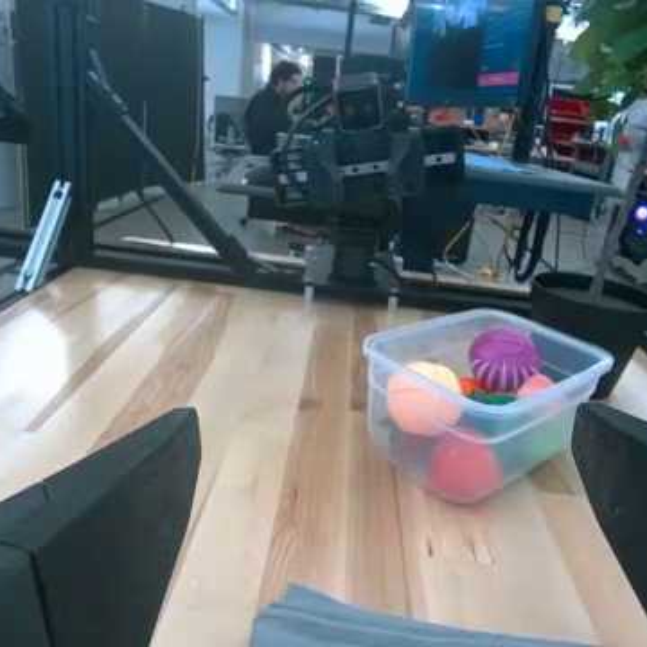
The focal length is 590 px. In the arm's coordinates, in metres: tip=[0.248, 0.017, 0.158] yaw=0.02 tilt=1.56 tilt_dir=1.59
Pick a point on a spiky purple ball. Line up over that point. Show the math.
Spiky purple ball: pixel (502, 347)
Where the gripper would land: below the image
Error right in the image ~ 0.142 m
Error up in the image ~ 0.327 m
Image right, in the arm's axes = (cos(yaw), sin(yaw)) = (cos(0.02), sin(0.02)) = (1.000, 0.020)
Image up, in the arm's axes = (-sin(yaw), cos(yaw)) = (-0.020, 1.000)
Move = error right * image right + error up * image up = 0.142 * (1.000, 0.020) + 0.327 * (-0.020, 1.000) = (0.135, 0.330) m
Target = tip + move = (0.248, 0.017) + (0.135, 0.330) = (0.383, 0.347) m
Distance to move = sqrt(0.135**2 + 0.330**2) = 0.357 m
Lined up already (within 0.02 m)? 0.357 >= 0.02, so no
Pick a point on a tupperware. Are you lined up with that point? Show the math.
Tupperware: pixel (381, 360)
Where the gripper would land: below the image
Error right in the image ~ 0.039 m
Error up in the image ~ 0.255 m
Image right, in the arm's axes = (cos(yaw), sin(yaw)) = (cos(0.02), sin(0.02)) = (1.000, 0.020)
Image up, in the arm's axes = (-sin(yaw), cos(yaw)) = (-0.020, 1.000)
Move = error right * image right + error up * image up = 0.039 * (1.000, 0.020) + 0.255 * (-0.020, 1.000) = (0.034, 0.256) m
Target = tip + move = (0.248, 0.017) + (0.034, 0.256) = (0.282, 0.273) m
Distance to move = sqrt(0.034**2 + 0.256**2) = 0.258 m
Lined up (within 0.02 m)? 0.258 >= 0.02, so no
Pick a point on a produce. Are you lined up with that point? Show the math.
Produce: pixel (464, 471)
Where the gripper would land: below the image
Error right in the image ~ 0.099 m
Error up in the image ~ 0.217 m
Image right, in the arm's axes = (cos(yaw), sin(yaw)) = (cos(0.02), sin(0.02)) = (1.000, 0.020)
Image up, in the arm's axes = (-sin(yaw), cos(yaw)) = (-0.020, 1.000)
Move = error right * image right + error up * image up = 0.099 * (1.000, 0.020) + 0.217 * (-0.020, 1.000) = (0.095, 0.219) m
Target = tip + move = (0.248, 0.017) + (0.095, 0.219) = (0.343, 0.236) m
Distance to move = sqrt(0.095**2 + 0.219**2) = 0.239 m
Lined up (within 0.02 m)? 0.239 >= 0.02, so no
